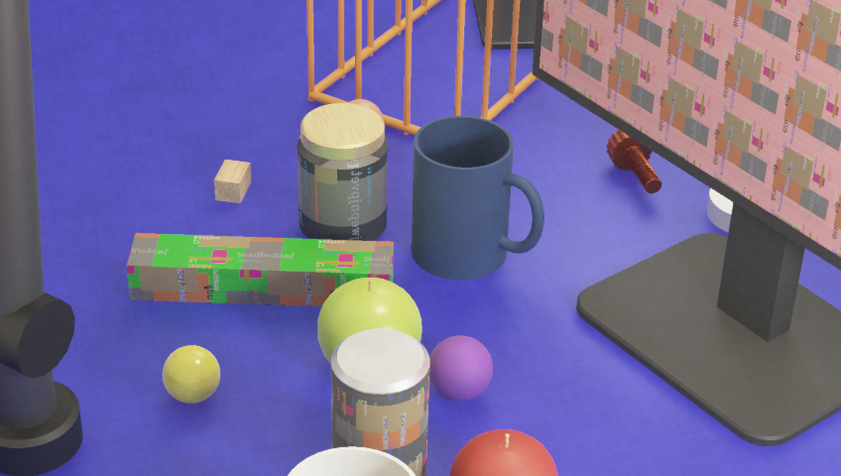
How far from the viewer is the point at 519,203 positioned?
4.939 ft

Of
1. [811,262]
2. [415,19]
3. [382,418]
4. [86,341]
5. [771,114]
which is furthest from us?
[415,19]

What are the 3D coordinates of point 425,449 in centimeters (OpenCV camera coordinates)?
(0.4, 14.6, 118.3)

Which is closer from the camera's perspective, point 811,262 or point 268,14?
point 811,262

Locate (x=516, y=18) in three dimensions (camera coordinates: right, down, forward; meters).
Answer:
(0.088, -0.203, 1.588)

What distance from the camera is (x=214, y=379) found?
1268mm

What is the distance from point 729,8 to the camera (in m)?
1.232

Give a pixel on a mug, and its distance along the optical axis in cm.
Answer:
(466,198), 136.7 cm

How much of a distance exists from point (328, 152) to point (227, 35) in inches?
15.52

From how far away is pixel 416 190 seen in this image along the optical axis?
1394 millimetres

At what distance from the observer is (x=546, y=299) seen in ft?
4.579

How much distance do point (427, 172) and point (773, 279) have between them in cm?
28.1

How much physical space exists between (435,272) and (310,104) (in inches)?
11.40

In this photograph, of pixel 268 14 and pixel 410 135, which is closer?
pixel 410 135

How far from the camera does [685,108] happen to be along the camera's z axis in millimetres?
1307

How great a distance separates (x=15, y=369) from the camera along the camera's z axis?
1157mm

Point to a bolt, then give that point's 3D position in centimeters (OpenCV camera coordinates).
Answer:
[633,160], at (18.9, -6.9, 152.4)

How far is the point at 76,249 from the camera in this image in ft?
4.715

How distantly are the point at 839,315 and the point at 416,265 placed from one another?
34.5 centimetres
